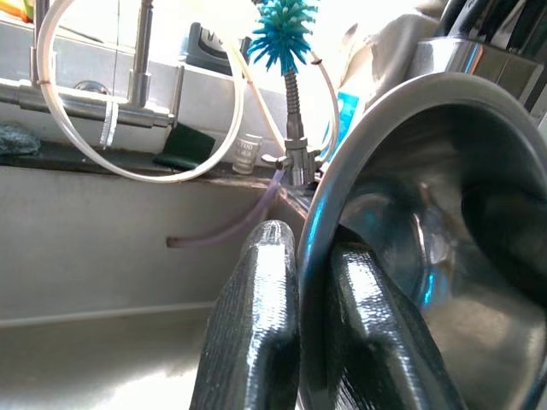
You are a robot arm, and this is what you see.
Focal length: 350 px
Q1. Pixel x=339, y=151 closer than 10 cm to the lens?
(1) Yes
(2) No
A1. (1) Yes

